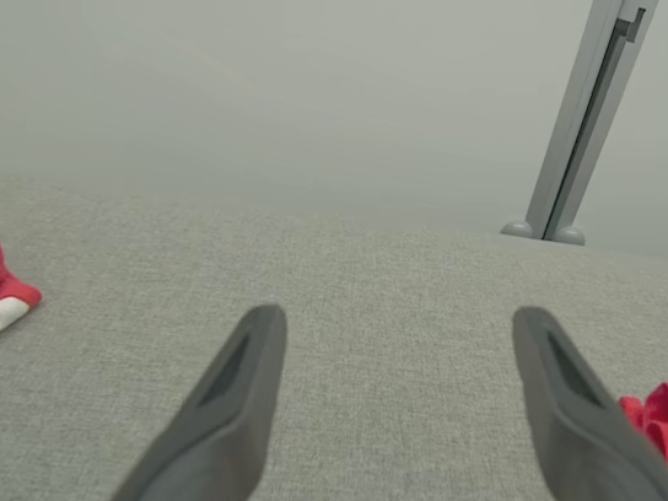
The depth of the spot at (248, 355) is 9.1 cm.
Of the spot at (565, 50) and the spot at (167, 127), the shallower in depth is the spot at (565, 50).
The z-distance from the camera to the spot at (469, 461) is 23.6 cm.
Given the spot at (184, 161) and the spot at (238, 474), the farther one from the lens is the spot at (184, 161).
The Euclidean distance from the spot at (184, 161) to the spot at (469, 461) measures 58.6 cm.
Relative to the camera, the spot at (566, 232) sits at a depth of 73.3 cm.
